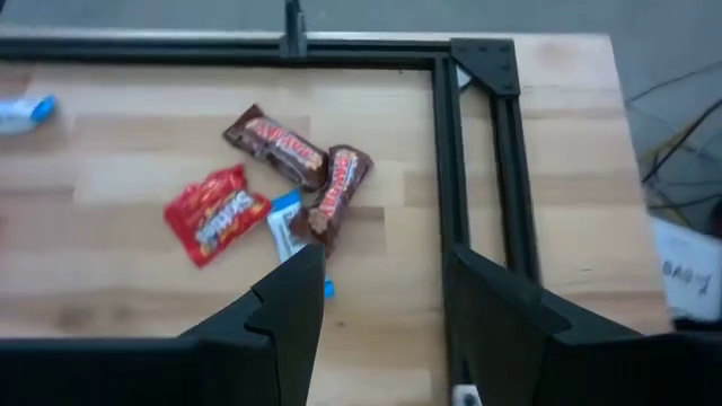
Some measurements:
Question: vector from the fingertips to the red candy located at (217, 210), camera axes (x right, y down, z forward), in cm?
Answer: (-12.9, -1.1, 19.7)

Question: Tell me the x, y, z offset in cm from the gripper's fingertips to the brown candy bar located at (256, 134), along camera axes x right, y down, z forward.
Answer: (-10.0, -7.6, 20.9)

